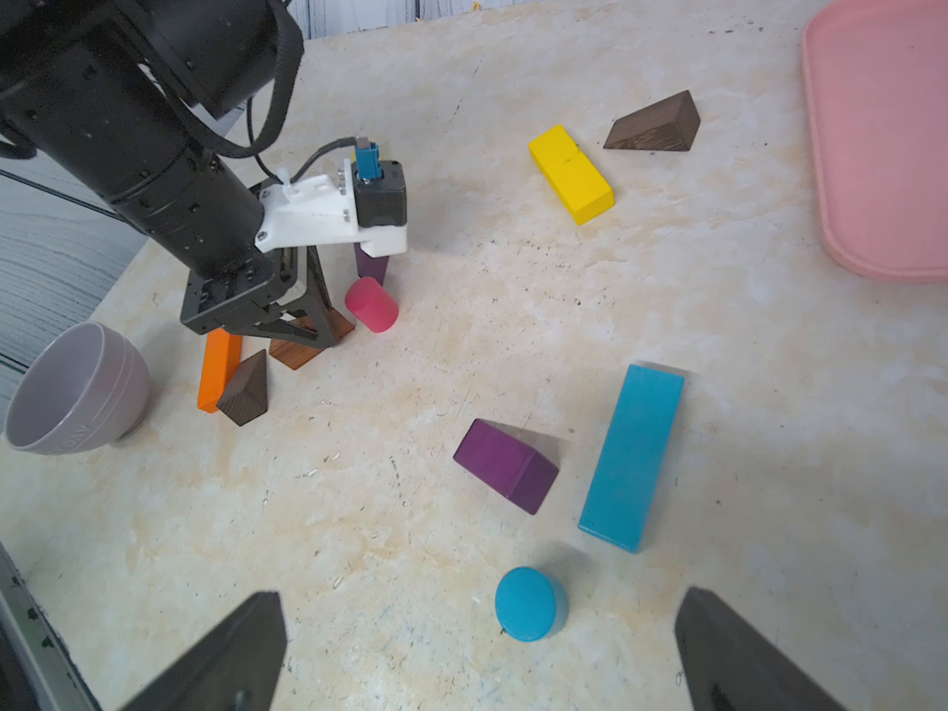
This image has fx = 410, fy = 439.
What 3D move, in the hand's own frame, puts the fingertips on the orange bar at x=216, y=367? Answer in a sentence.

In the end effector's frame, the offset from the fingertips to the orange bar at x=216, y=367 is 24.1 cm left, 8.0 cm down and 26.5 cm forward.

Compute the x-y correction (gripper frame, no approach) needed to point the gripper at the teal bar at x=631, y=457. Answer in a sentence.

The in-plane displacement from the gripper axis to the teal bar at x=631, y=457 amounts to 7.5 cm right and 4.9 cm down.

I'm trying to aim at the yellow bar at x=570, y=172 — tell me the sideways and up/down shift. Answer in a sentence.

Shift it 6.1 cm right and 6.9 cm up.

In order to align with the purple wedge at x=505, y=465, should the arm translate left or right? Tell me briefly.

Right, judging by the image.

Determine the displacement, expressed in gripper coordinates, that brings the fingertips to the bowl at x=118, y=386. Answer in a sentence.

The fingertips will meet the bowl at x=118, y=386 after a gripper-frame move of 31.5 cm left, 8.6 cm down and 24.4 cm forward.

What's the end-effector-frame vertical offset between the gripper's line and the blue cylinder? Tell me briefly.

8.8 cm down.

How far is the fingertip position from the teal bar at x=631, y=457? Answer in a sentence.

I estimate 14.2 cm.

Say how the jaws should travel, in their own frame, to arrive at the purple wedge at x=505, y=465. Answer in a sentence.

In the gripper frame, the offset from the fingertips to the purple wedge at x=505, y=465 is 1.0 cm right, 6.3 cm down and 12.2 cm forward.

